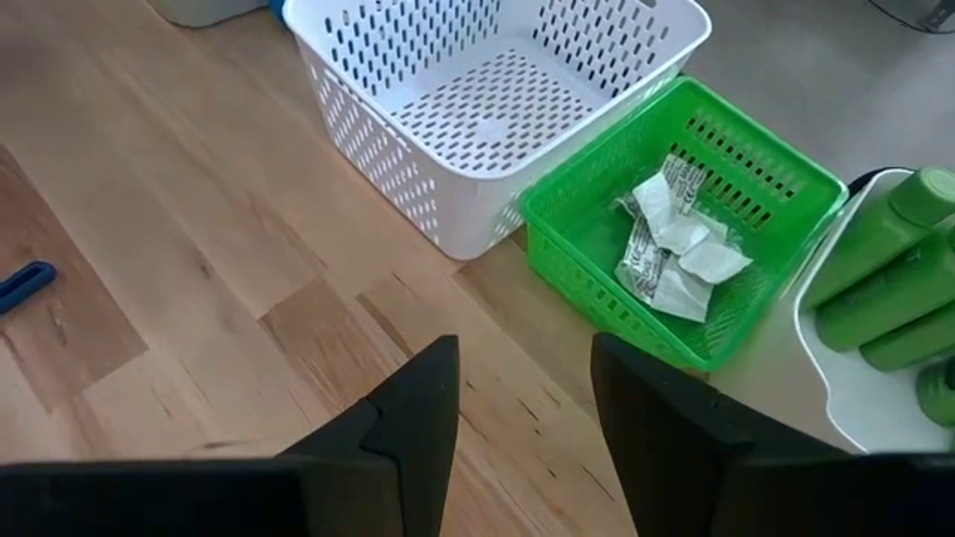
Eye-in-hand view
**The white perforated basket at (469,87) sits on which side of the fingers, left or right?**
left

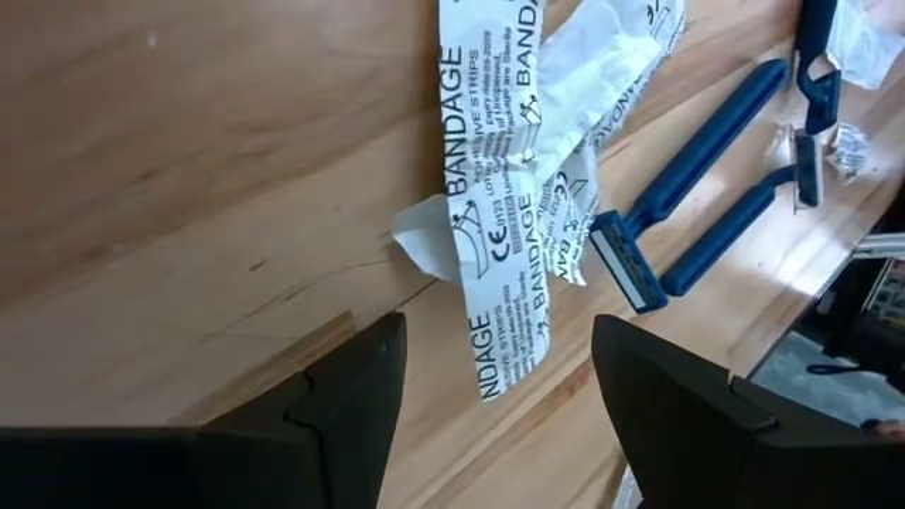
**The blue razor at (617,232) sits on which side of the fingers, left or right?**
right

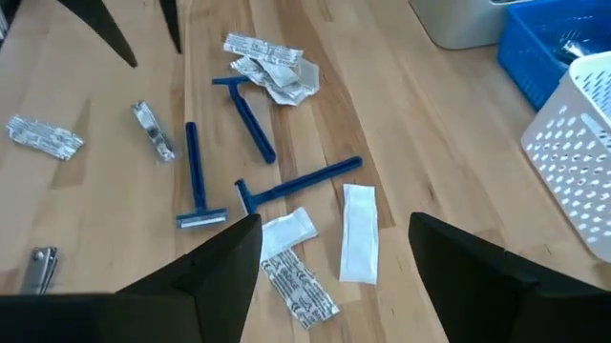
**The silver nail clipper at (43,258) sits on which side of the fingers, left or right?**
left

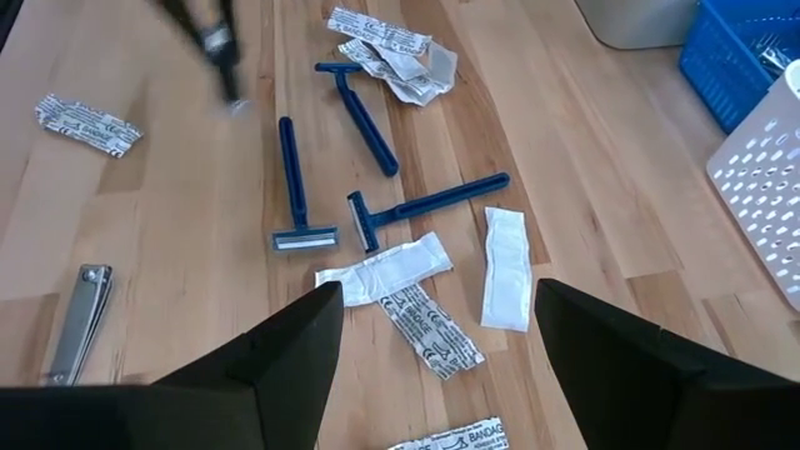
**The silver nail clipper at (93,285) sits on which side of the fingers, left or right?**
left

